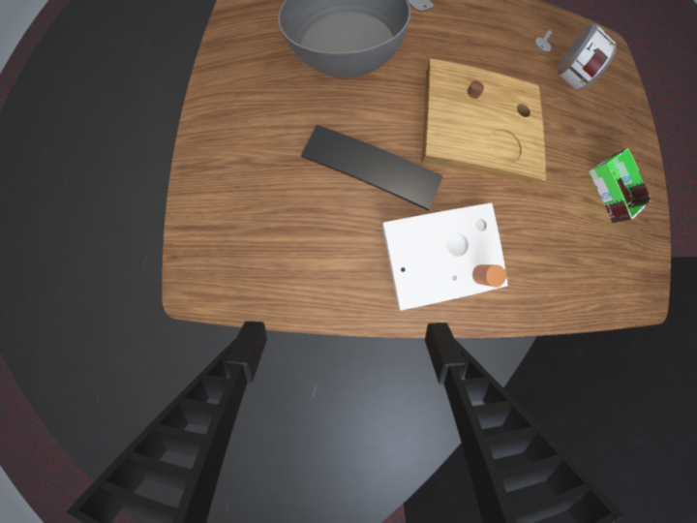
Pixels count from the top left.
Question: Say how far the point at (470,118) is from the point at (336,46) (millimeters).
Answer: About 163 millimeters.

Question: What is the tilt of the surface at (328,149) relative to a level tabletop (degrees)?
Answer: About 0 deg.

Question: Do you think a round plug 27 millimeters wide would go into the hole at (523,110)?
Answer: No.

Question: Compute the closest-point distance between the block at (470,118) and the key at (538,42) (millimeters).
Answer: About 88 millimeters.

